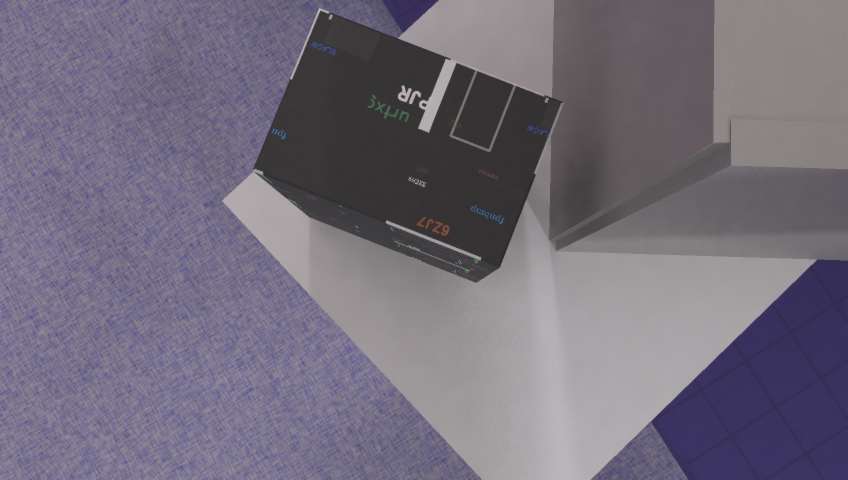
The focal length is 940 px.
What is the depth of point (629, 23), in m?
0.28
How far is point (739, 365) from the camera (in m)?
0.46
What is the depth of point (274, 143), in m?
0.31
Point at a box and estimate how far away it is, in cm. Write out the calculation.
Location: (406, 146)
Endpoints: (282, 100), (527, 195)
Size in pixels = √((527 − 282)² + (195 − 100)²) = 263 px
Real size ≈ 8.7 cm
Depth = focal length × real size ÷ size in pixels = 940 × 8.7 ÷ 263 = 31.1 cm
